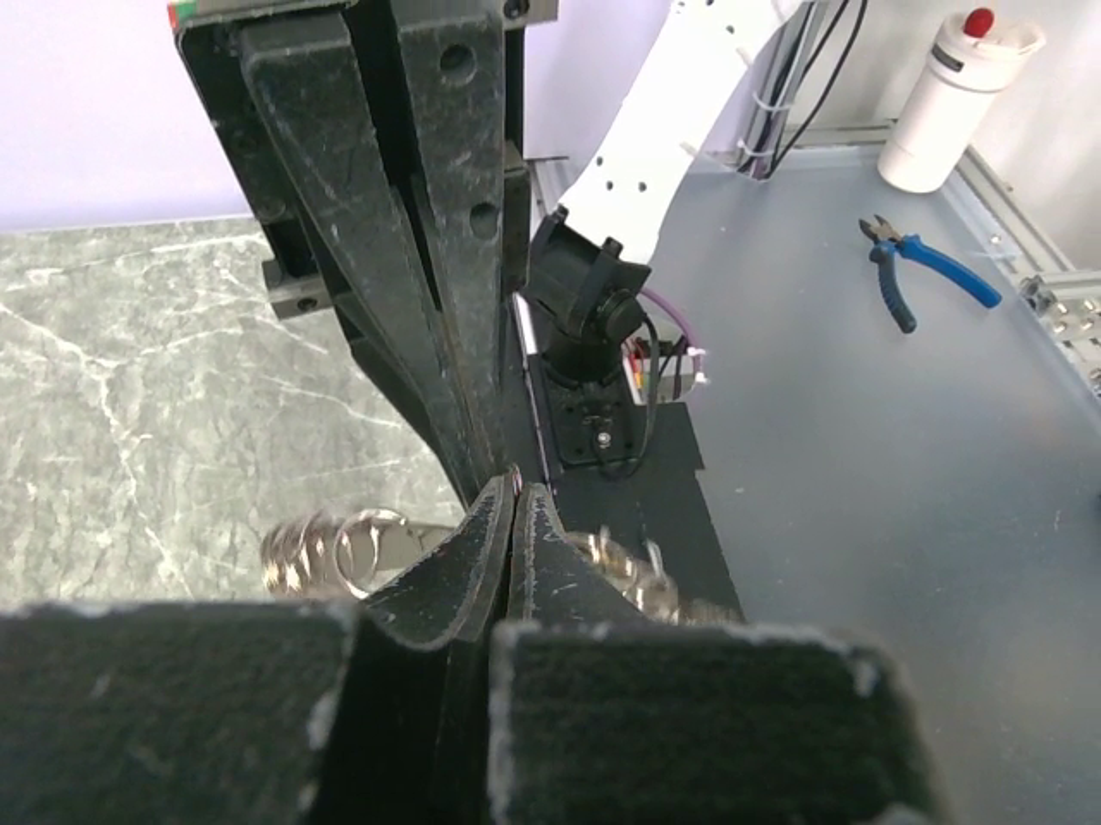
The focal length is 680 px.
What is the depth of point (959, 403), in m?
0.585
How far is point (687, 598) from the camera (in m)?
0.474
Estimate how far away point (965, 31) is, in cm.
63.6
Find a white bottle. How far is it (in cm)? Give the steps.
Position in the image: (969, 69)
Endpoints: (923, 74), (983, 118)
Apparent size = √((983 − 923)² + (118 − 74)²) = 74 px
Physical size ≈ 7.5 cm
Depth = focal length × physical size / apparent size = 680 × 7.5 / 74 = 68.9 cm
